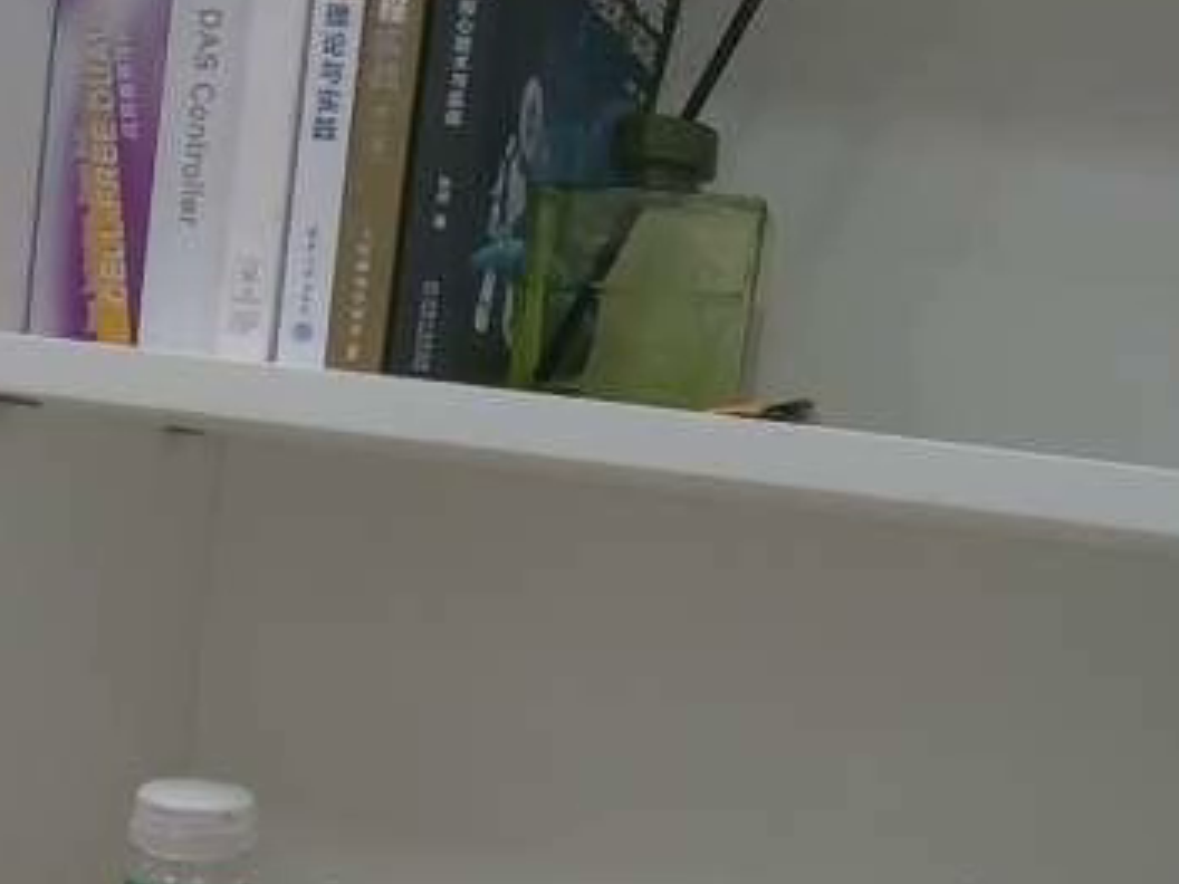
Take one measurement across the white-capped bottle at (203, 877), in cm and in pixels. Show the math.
True size ≈ 4.1 cm
Opposite edges: (124, 869), (250, 882)
Size in pixels = sqrt((250 - 124)^2 + (882 - 869)^2) = 127 px
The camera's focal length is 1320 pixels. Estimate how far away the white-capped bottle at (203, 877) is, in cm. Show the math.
Depth = focal length * true size / size in pixels = 1320 * 4.1 / 127 = 42.6 cm
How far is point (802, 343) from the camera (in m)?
0.61
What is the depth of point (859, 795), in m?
0.61
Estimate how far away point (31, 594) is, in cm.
50.0
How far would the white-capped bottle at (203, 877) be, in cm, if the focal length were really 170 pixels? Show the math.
Depth = focal length * true size / size in pixels = 170 * 4.1 / 127 = 5.5 cm
